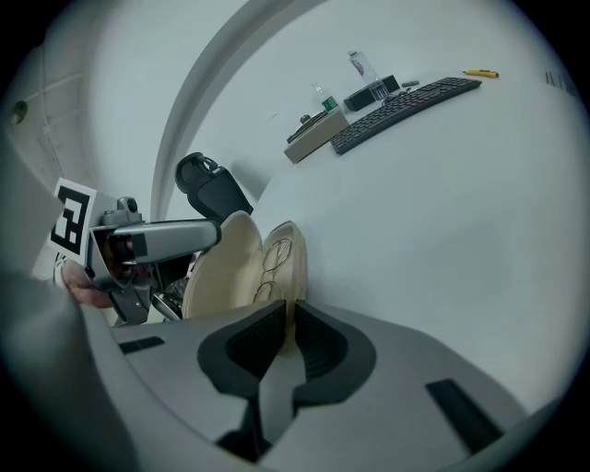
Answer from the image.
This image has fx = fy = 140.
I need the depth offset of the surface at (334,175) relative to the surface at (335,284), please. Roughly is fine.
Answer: About 13 cm.
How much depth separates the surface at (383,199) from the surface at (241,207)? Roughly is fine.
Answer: Looks like 73 cm.
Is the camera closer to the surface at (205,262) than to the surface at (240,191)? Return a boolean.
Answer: true
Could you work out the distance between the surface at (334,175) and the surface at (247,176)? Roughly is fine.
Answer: approx 88 cm
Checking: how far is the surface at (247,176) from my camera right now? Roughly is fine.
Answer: I'd say 96 cm.
